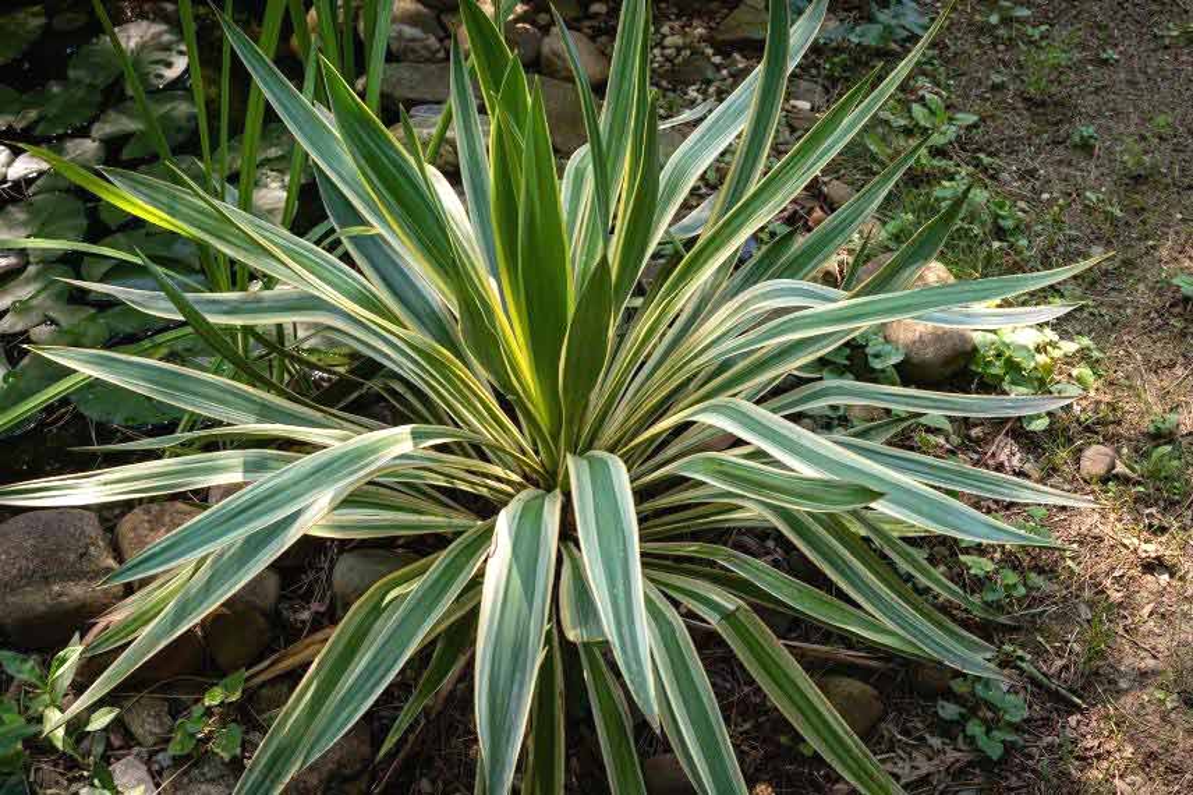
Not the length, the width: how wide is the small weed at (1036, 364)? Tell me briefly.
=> The small weed at (1036, 364) is roughly 0.16 m across.
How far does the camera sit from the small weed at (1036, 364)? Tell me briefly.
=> The estimated depth of the small weed at (1036, 364) from the camera is 1.87 m.
